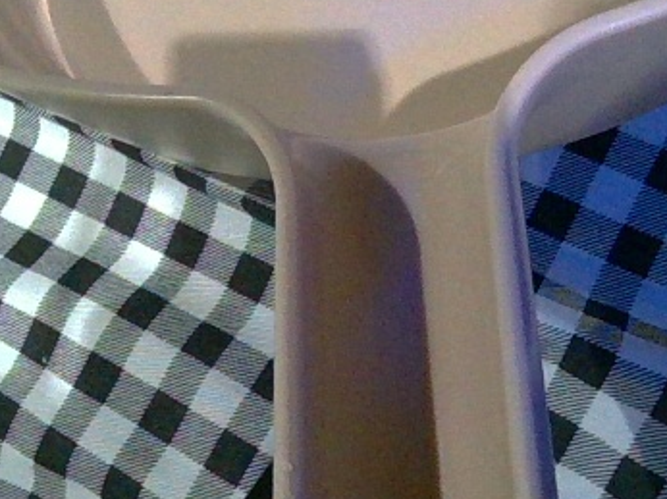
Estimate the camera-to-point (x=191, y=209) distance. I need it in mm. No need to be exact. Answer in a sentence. Point (x=191, y=209) sits 200 millimetres from the camera.
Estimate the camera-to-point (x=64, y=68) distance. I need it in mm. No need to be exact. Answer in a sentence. Point (x=64, y=68) sits 183 millimetres from the camera.
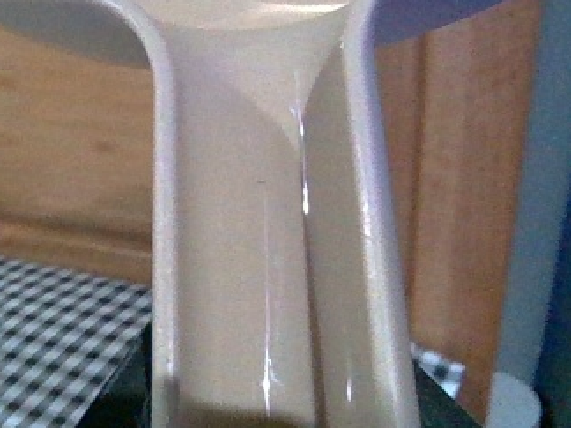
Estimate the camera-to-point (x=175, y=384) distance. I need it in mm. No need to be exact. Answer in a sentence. Point (x=175, y=384) sits 79 millimetres from the camera.
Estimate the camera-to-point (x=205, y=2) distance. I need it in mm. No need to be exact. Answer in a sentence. Point (x=205, y=2) sits 180 millimetres from the camera.
